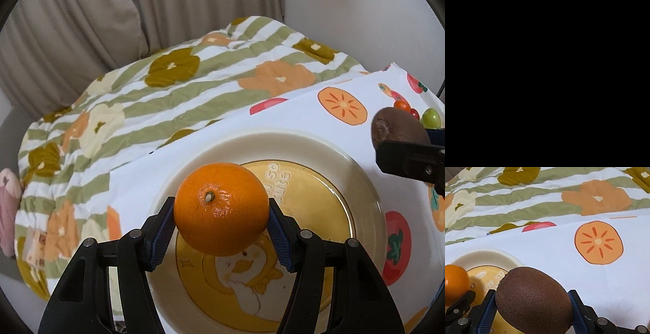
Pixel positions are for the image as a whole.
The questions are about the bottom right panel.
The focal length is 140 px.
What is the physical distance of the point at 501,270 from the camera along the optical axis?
213 mm

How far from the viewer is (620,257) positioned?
0.677ft

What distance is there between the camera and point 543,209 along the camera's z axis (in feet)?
1.768

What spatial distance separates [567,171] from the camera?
0.609 m

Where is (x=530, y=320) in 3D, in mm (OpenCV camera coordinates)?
(-10, 45, 85)

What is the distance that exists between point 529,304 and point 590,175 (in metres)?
0.670

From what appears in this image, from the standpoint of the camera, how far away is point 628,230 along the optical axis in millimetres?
230

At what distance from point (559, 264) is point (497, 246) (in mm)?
122

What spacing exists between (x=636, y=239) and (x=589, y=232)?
0.087 m

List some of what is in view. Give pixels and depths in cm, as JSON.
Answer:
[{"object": "green striped floral quilt", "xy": [530, 189], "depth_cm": 62.9}, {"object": "brown kiwi", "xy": [534, 302], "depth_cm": 8.8}]

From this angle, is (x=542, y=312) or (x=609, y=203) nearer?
(x=542, y=312)

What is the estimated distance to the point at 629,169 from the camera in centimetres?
63.3

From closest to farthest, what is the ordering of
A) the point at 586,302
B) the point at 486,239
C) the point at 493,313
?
the point at 493,313 → the point at 586,302 → the point at 486,239

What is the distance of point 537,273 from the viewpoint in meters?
0.107

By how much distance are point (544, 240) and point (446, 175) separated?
4.504 ft

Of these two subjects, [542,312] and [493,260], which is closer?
[542,312]

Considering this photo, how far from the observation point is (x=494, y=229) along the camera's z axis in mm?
563

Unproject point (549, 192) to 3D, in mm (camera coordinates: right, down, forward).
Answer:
(16, -254, 594)
